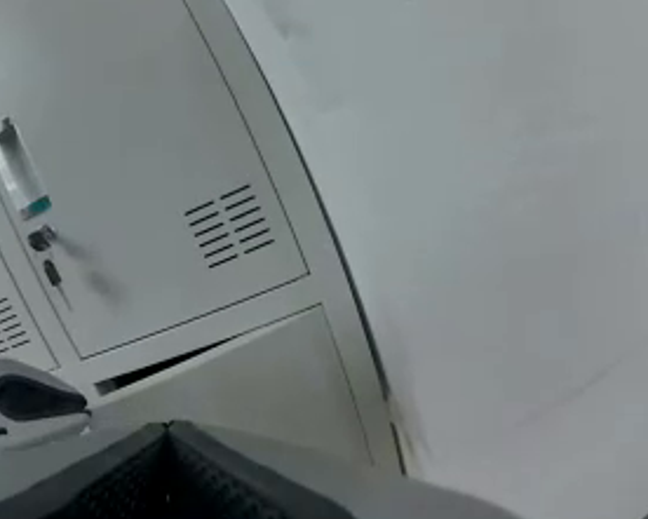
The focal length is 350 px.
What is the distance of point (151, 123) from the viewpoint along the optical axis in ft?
0.910

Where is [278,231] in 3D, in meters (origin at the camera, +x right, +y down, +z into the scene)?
(-0.040, -0.026, 0.326)

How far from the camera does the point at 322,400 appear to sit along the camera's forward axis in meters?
0.379

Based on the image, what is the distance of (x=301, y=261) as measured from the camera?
0.337 m

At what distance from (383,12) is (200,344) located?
312 millimetres

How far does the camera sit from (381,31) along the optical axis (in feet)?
0.668

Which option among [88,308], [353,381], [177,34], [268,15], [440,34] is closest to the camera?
[268,15]

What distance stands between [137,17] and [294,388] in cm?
39.8

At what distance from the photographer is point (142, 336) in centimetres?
31.9

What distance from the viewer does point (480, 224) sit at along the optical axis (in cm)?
24.5

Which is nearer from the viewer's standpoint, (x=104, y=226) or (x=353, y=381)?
(x=104, y=226)

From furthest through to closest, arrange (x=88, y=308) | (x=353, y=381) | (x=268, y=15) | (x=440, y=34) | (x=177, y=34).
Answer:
1. (x=353, y=381)
2. (x=88, y=308)
3. (x=177, y=34)
4. (x=440, y=34)
5. (x=268, y=15)

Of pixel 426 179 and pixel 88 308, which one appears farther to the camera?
pixel 88 308

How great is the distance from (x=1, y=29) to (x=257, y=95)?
0.913 ft

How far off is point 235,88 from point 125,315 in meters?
0.244

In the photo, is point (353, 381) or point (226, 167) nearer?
point (226, 167)

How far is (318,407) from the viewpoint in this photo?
380mm

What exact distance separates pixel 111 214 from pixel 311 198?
187mm

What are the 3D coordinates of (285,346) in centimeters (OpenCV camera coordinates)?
(-3.5, 8.6, 35.4)

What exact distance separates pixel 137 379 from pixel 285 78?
32.9cm

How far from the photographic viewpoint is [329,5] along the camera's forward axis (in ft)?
0.634

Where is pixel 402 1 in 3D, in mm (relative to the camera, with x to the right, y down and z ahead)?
(60, -154, 202)

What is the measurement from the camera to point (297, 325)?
351 millimetres
